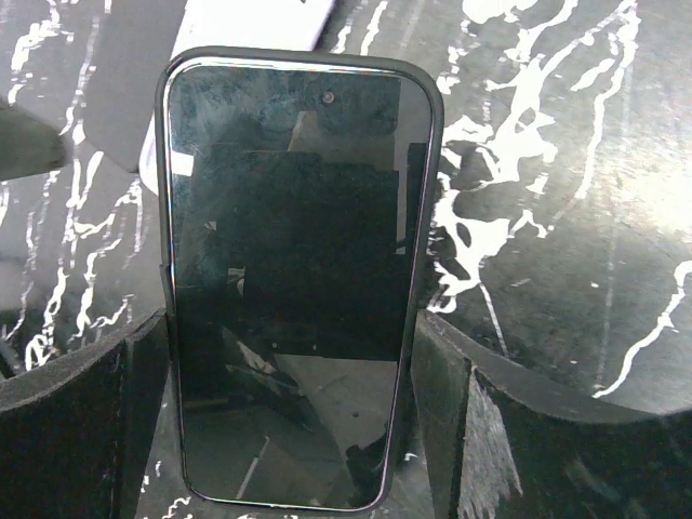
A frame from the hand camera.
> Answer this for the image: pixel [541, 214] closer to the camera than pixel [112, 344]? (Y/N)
N
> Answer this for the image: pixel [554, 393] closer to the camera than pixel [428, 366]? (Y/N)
Y
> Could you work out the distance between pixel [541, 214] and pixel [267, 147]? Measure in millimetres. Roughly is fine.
approx. 93 mm
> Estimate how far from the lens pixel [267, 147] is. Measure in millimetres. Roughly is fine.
approx. 122 mm
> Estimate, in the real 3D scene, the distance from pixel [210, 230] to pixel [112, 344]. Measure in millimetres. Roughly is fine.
approx. 41 mm
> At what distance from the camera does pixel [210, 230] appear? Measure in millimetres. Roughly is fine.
approx. 129 mm
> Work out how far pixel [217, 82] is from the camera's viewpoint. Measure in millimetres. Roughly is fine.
approx. 117 mm
